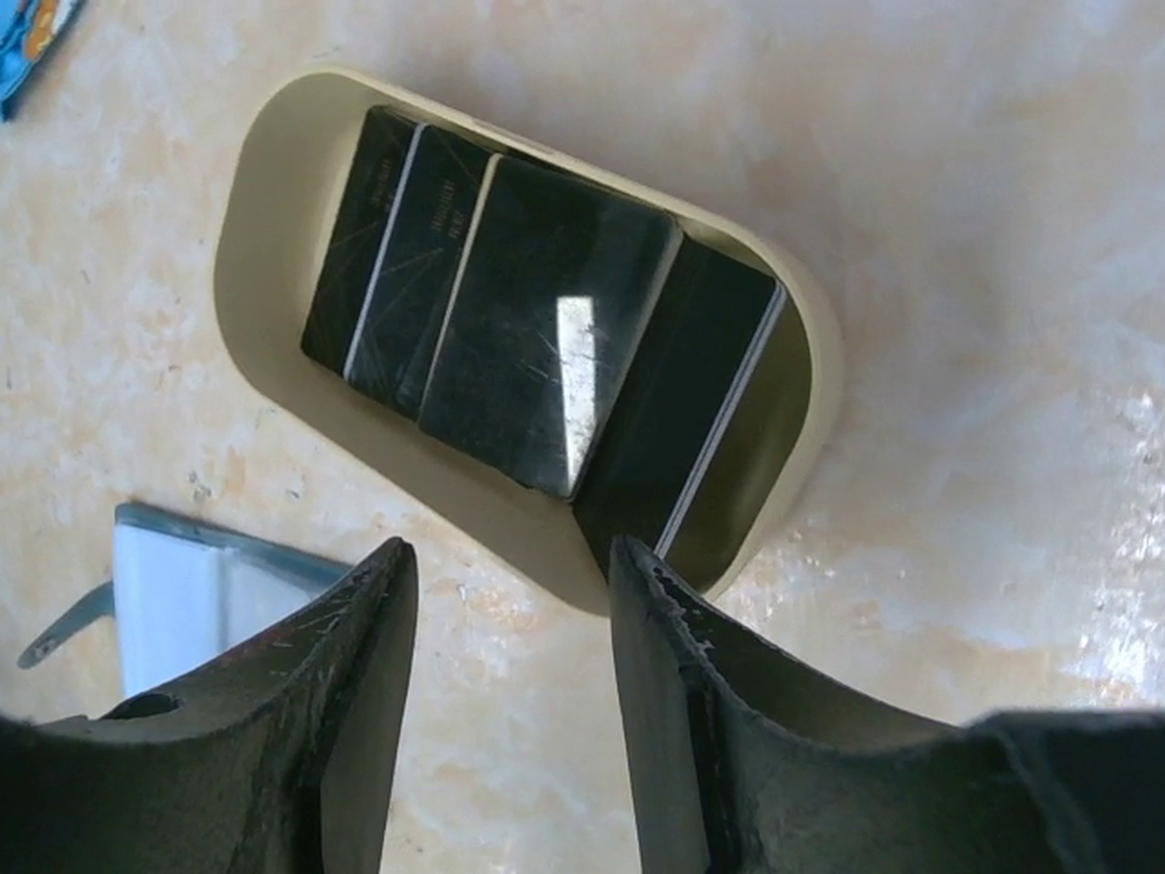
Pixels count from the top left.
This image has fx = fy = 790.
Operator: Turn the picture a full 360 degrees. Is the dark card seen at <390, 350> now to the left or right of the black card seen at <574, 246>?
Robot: left
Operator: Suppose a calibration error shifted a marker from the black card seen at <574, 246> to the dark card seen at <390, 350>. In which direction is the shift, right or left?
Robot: left
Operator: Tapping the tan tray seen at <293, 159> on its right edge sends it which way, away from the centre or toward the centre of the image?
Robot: away from the centre
